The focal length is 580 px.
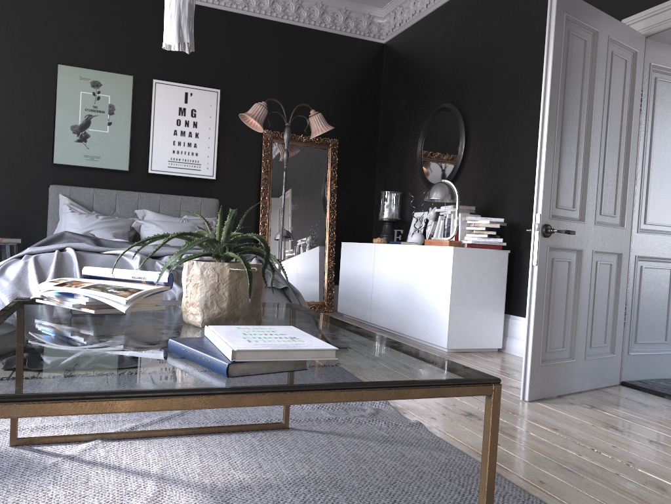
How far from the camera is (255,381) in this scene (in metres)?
1.08

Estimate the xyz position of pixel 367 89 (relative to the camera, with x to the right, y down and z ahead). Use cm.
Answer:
(41, -227, 758)

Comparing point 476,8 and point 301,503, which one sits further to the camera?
point 476,8

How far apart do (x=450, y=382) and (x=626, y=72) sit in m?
3.44

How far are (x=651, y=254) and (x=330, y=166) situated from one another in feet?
13.7

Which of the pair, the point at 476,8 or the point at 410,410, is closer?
the point at 410,410

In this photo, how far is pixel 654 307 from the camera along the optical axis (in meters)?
4.17

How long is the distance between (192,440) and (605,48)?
3.29 m

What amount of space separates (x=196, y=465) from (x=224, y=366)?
1.17 meters

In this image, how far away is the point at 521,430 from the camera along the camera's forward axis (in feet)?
9.18

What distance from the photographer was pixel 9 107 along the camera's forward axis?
608cm

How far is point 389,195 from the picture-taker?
6.77 metres

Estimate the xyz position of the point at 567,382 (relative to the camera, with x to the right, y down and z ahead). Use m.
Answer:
(1.43, 0.73, 3.58)

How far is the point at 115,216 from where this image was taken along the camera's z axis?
629 cm

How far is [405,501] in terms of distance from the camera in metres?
1.90

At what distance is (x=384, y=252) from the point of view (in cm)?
592

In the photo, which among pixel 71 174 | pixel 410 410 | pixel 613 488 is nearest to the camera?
pixel 613 488

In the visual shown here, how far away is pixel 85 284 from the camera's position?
5.83 feet

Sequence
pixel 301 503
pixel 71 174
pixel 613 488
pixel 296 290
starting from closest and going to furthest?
pixel 301 503 → pixel 613 488 → pixel 296 290 → pixel 71 174

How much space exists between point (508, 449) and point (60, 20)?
624 cm

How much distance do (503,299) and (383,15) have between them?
14.4ft

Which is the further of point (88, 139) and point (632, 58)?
point (88, 139)

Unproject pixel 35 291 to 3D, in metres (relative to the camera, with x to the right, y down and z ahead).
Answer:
(-1.91, 0.18, 3.70)
